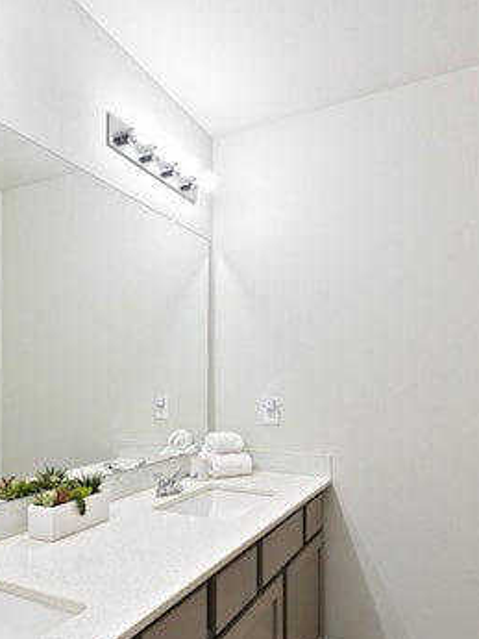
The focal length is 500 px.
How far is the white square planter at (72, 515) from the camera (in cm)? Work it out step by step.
Edge pixels: (27, 524), (110, 511)
Real size ≈ 23.6 cm
Size in the image = √((110 − 27)² + (524 − 511)²) = 84 px
Depth = focal length × real size / size in the image = 500 × 23.6 / 84 = 140.5 cm
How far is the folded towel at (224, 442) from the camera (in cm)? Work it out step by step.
Edge pixels: (203, 443), (245, 443)
Real size ≈ 19.3 cm
Size in the image = 245 − 203 = 42 px
Depth = focal length × real size / size in the image = 500 × 19.3 / 42 = 229.8 cm
